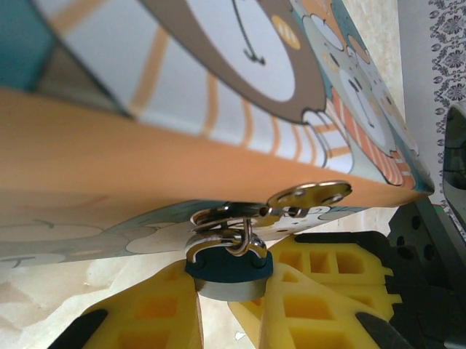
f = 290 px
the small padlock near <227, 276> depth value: 79 millimeters
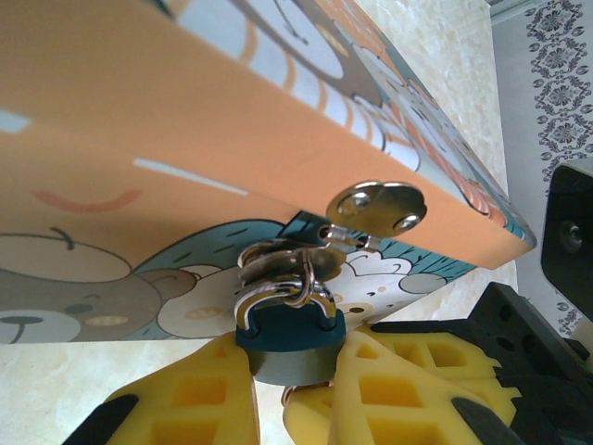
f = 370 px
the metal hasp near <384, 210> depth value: 63 millimeters
